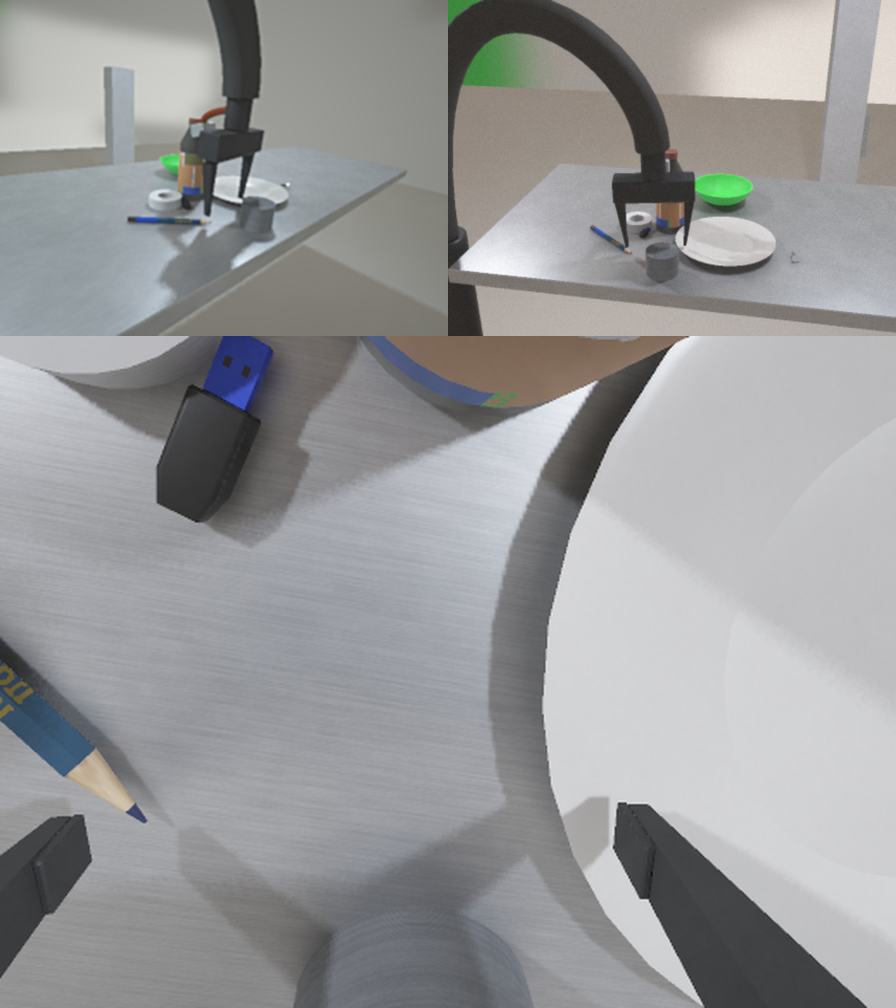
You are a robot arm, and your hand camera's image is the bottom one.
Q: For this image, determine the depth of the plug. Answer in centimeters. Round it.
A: 12 centimeters
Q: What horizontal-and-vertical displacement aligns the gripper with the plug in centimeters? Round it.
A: Left by 2 centimeters; up by 8 centimeters
